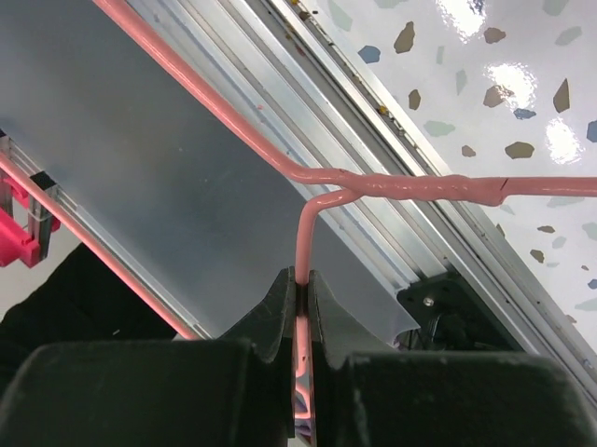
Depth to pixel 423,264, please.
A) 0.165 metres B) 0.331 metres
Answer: B
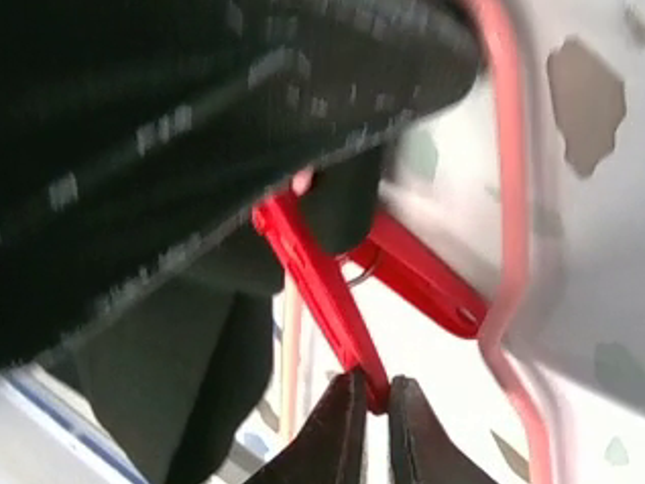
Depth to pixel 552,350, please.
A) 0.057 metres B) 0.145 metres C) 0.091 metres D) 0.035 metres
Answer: B
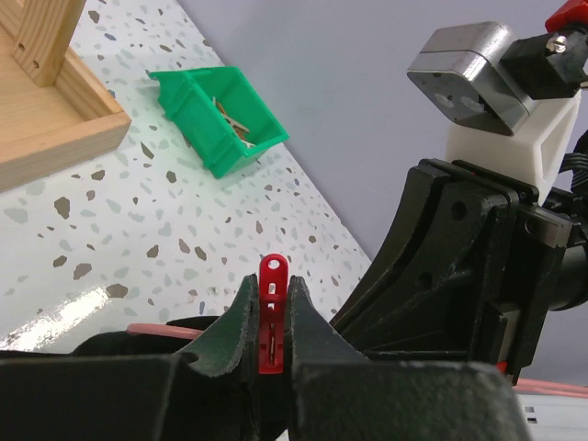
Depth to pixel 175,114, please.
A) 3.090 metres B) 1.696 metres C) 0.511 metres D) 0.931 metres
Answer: C
